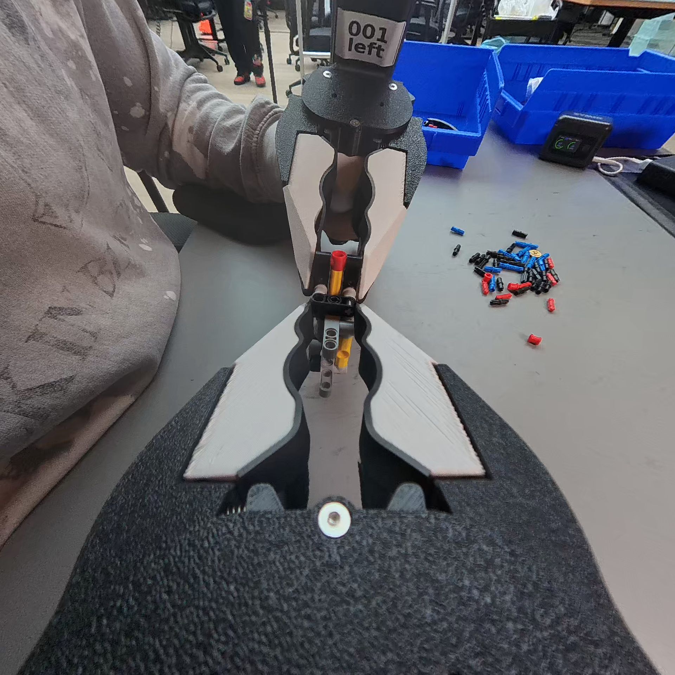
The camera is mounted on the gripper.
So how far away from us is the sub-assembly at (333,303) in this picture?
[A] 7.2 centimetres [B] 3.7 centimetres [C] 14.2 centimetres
C
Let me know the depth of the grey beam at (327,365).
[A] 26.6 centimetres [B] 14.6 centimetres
B
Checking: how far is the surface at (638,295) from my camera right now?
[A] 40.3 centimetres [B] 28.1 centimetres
B
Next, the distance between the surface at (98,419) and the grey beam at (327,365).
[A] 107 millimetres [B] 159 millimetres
B
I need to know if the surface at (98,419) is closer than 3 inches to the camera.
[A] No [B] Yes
A
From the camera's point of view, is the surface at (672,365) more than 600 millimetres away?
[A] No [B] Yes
A
